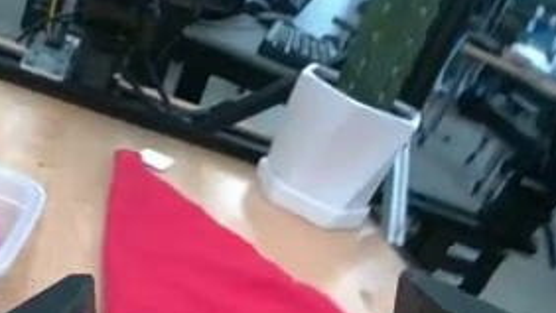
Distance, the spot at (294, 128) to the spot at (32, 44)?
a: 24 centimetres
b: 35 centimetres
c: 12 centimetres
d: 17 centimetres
b
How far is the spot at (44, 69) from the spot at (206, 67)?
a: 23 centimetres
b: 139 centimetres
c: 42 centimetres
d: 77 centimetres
c
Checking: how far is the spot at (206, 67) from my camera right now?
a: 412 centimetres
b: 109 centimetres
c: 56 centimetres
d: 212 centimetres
b
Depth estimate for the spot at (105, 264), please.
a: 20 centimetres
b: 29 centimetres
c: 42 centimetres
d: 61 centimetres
c
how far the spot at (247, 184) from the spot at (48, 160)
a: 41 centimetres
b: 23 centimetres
b
